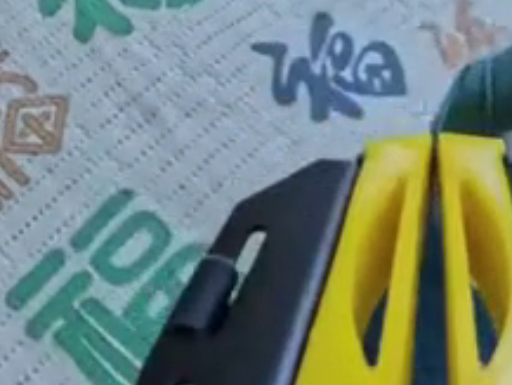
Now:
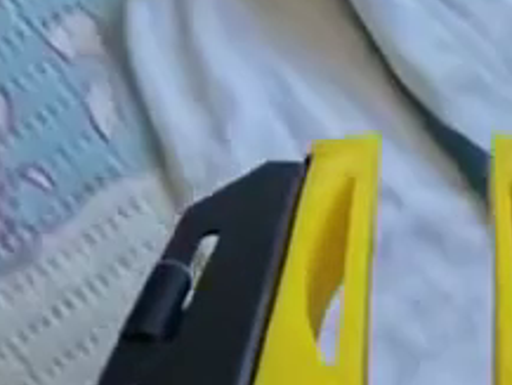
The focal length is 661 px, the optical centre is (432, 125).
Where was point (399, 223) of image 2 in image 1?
out of view
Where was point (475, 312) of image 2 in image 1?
out of view
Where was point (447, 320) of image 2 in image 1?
out of view
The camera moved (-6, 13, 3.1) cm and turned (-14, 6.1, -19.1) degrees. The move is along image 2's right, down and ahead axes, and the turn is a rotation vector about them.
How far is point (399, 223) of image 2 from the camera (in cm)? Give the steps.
In image 1: out of view, so can't triangulate
Depth by eye ~ 25.5 cm
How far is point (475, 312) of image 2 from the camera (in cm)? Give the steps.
In image 1: out of view, so can't triangulate
Depth by eye ~ 26.6 cm
